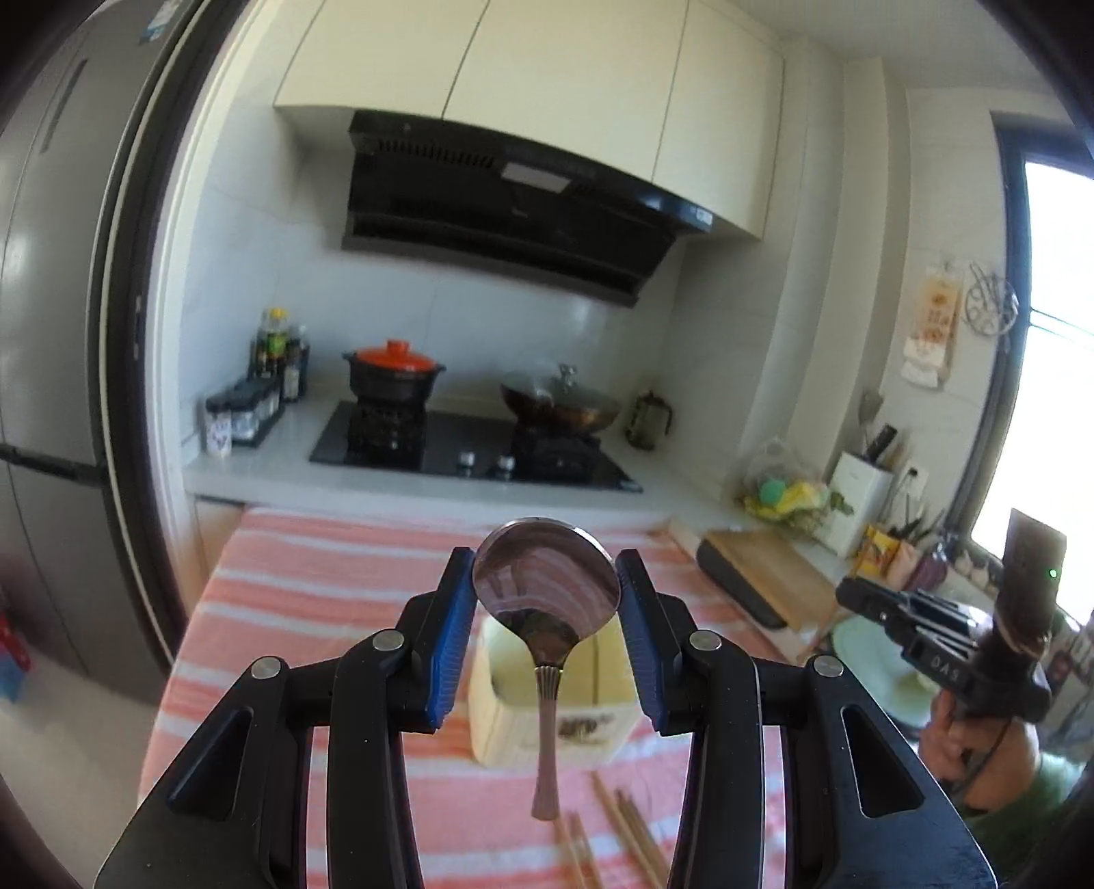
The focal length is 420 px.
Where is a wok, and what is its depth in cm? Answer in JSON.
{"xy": [582, 412], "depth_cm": 97.0}
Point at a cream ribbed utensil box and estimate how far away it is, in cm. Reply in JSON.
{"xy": [582, 730], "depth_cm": 32.3}
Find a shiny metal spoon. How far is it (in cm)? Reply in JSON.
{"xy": [541, 575], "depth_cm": 11.6}
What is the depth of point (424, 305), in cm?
114.6
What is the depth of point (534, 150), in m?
0.737
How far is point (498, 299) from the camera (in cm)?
120.4
